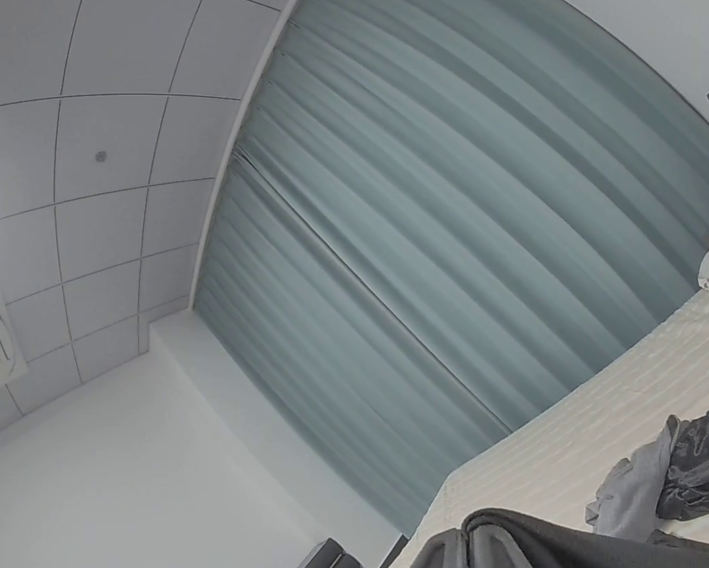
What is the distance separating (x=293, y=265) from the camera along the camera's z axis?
2447 millimetres

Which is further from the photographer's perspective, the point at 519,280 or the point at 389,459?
the point at 389,459

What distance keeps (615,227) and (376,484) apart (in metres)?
2.496

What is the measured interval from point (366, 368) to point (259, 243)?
1160mm

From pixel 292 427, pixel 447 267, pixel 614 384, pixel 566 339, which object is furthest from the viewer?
pixel 292 427

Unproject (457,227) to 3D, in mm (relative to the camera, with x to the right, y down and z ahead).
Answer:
(482, -278, 1674)

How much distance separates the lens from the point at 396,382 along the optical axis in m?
2.155

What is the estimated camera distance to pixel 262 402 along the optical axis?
307.3 cm

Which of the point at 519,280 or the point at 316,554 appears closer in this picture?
the point at 519,280

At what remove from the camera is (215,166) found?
259.9cm

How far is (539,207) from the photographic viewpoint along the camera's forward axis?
1412 millimetres

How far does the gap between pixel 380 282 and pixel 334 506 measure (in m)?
1.915

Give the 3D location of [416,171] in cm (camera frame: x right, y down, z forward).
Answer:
(28.8, -56.0, 174.4)

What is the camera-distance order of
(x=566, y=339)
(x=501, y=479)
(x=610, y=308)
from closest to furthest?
(x=501, y=479) < (x=610, y=308) < (x=566, y=339)

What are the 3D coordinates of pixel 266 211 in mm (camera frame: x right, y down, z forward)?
(-604, -491, 2490)

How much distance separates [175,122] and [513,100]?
6.222 feet

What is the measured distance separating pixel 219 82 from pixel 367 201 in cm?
121.8

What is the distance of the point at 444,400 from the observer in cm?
196.5

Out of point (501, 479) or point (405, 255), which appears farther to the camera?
point (405, 255)

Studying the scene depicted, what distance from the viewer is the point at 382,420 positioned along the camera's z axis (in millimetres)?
2329

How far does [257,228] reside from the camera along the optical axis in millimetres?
2591

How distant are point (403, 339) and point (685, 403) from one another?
1.577 m

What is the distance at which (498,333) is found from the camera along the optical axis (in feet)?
5.444
